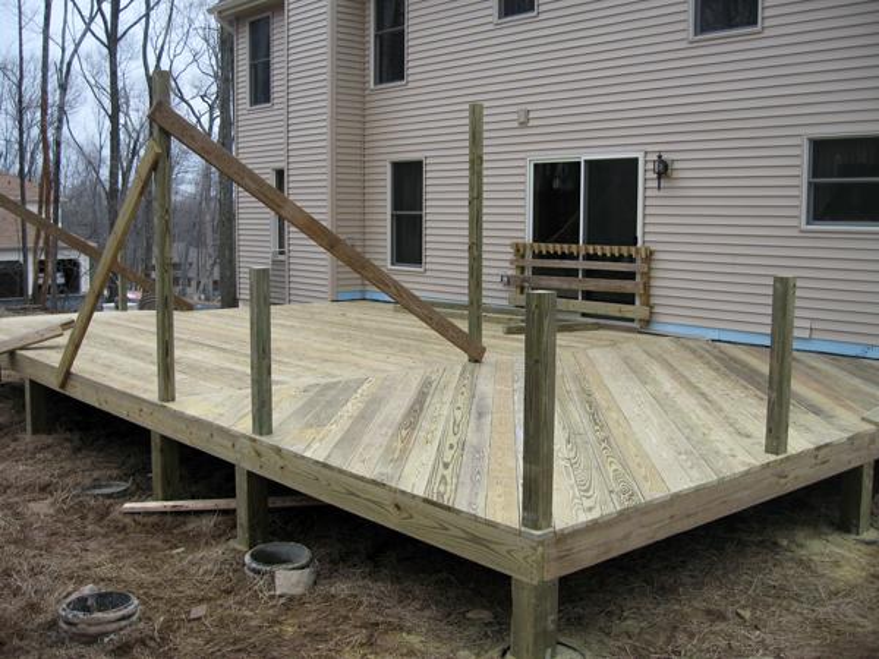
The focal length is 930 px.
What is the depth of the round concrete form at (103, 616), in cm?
393.8
